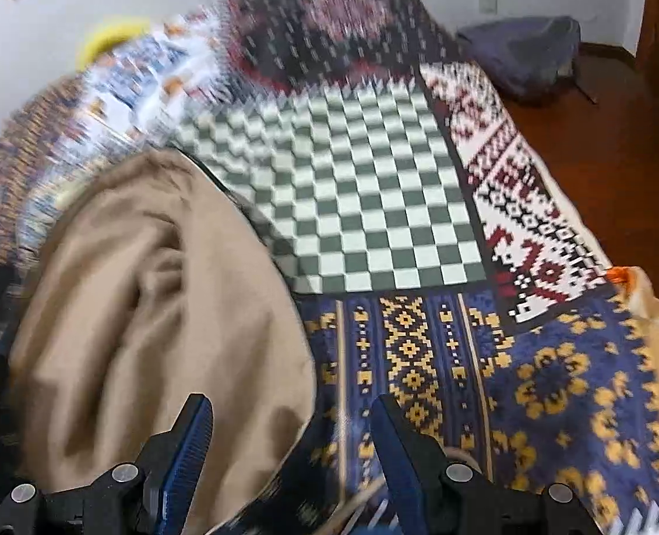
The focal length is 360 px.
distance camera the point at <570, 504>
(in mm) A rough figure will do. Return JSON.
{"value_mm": 55}
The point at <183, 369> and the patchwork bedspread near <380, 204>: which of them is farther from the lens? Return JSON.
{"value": "patchwork bedspread near <380, 204>"}
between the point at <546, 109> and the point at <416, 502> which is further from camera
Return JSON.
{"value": "point at <546, 109>"}
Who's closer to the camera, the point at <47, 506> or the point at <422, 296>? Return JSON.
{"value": "point at <47, 506>"}
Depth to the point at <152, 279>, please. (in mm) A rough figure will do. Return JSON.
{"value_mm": 179}
